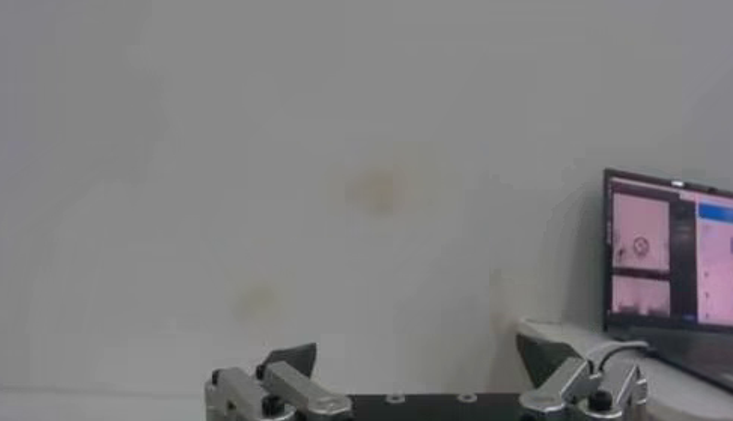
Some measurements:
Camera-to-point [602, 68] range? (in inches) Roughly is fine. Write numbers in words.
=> thirty inches
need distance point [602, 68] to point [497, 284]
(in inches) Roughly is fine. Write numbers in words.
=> fifteen inches
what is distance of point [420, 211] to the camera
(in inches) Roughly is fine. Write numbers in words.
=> twenty-eight inches
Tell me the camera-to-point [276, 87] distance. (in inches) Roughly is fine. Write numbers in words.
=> twenty-seven inches
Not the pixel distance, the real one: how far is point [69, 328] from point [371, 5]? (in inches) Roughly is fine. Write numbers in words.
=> twenty-three inches
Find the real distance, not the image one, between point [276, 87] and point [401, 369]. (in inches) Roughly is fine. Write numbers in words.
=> seventeen inches
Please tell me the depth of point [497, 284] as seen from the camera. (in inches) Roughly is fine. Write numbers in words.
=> twenty-nine inches
